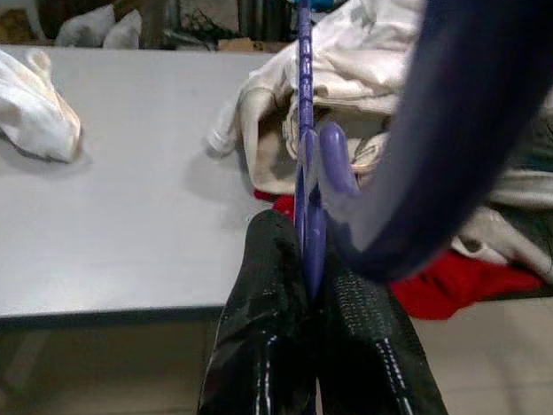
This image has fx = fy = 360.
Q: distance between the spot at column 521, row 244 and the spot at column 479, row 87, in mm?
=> 264
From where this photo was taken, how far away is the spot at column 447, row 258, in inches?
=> 10.2
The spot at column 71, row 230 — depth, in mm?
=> 287
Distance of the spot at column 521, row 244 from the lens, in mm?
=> 252
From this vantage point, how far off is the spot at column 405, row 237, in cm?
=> 5.0
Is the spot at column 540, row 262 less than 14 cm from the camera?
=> Nope
